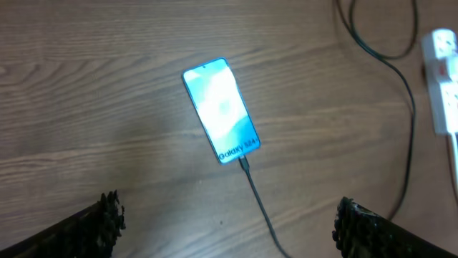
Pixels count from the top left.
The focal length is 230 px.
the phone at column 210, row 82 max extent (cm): 15.6
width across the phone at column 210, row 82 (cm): 7.6
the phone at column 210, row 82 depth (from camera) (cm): 36.6
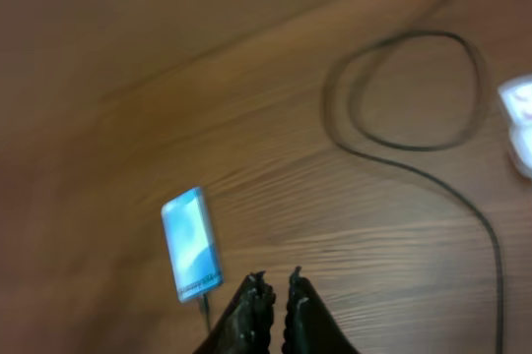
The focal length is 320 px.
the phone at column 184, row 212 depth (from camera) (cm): 50.1
